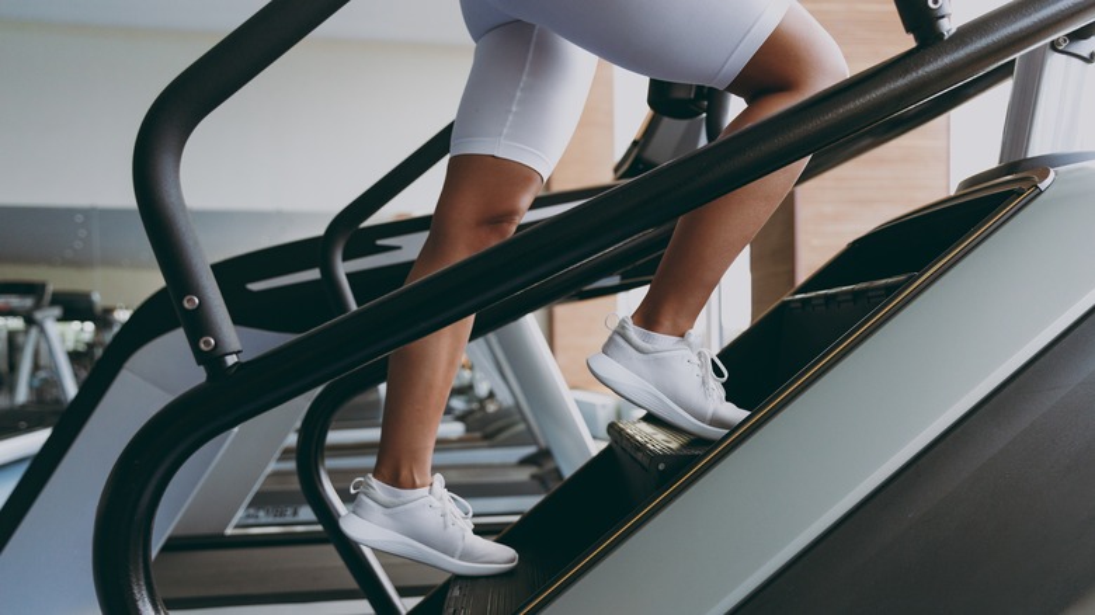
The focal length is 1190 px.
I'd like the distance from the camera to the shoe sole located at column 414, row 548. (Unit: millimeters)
1609

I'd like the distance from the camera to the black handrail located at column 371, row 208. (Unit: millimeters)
2159

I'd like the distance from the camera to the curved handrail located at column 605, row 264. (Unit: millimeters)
1964

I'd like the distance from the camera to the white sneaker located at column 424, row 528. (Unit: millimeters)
1617

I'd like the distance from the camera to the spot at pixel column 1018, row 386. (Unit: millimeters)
1378

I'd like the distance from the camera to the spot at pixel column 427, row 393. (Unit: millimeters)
1645

